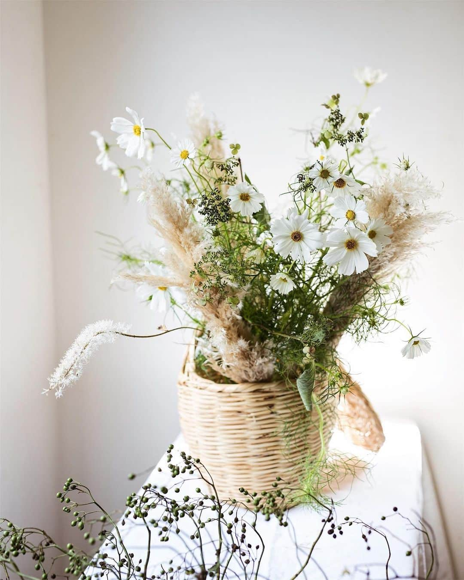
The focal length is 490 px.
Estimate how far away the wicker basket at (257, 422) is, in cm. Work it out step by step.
Endpoints: (189, 345), (297, 484)
Physical size ≈ 27.3 cm
Apparent size = √((297 − 189)² + (484 − 345)²) = 176 px
Depth = focal length × physical size / apparent size = 490 × 27.3 / 176 = 76.0 cm
